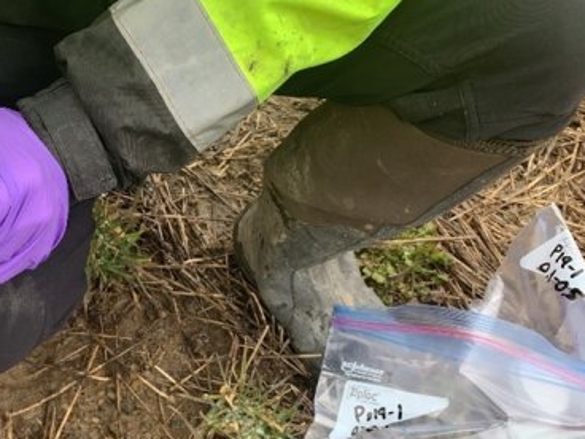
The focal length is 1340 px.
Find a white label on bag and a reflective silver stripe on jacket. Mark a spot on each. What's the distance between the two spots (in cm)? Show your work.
White label on bag: at (379, 407), depth ≈ 113.4 cm
Reflective silver stripe on jacket: at (185, 58), depth ≈ 95.1 cm
Offset in the image plane ≈ 32.4 cm
Depth offset = 113.4 − 95.1 = 18.3 cm
Distance = √(offset in the image plane² + depth offset²) = √(32.4² + 18.3²) = 37.2 cm
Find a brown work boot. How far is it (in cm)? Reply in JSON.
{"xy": [294, 282], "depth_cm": 122.3}
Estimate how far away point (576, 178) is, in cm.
140.8
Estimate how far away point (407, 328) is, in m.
1.149
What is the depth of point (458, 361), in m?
1.117
